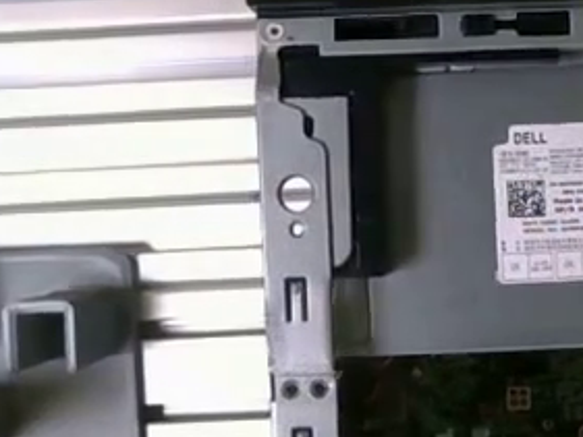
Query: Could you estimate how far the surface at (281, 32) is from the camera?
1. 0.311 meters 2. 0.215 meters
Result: 2.
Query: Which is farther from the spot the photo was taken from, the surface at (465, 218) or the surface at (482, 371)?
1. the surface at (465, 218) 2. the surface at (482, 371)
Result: 2.
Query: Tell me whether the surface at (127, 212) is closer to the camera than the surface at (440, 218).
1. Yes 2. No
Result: 2.
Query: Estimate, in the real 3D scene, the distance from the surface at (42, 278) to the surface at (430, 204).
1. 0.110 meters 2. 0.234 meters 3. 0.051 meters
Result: 2.
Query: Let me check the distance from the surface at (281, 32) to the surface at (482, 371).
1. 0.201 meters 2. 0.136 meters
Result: 1.
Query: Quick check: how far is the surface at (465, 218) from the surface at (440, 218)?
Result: 0.007 meters
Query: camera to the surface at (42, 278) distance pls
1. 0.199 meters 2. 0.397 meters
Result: 2.
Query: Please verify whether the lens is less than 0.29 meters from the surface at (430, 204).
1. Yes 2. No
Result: 1.
